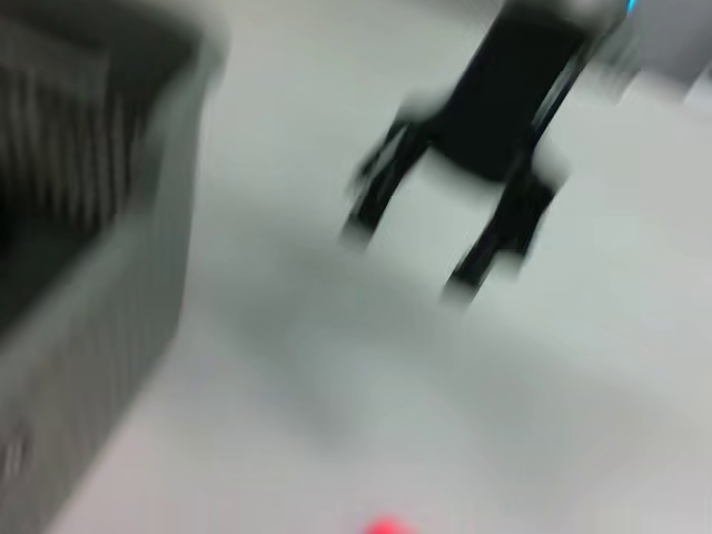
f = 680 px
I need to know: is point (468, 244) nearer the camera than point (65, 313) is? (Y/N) N
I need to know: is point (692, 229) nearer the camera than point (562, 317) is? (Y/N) N
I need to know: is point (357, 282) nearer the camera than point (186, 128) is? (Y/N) N
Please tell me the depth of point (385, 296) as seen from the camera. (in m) 0.407
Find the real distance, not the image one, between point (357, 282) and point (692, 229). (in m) 0.267
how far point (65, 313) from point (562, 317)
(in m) 0.319
